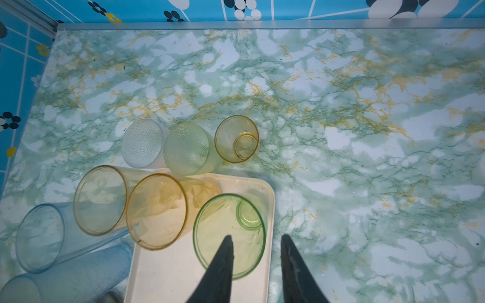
If the robot was trying to centre the tall blue tumbler at (76, 281), did its aim overshoot to the right?
yes
Would the centre of the photo get closer to the tall blue tumbler at (76, 281) if the tall blue tumbler at (76, 281) were nudged slightly leftward?
no
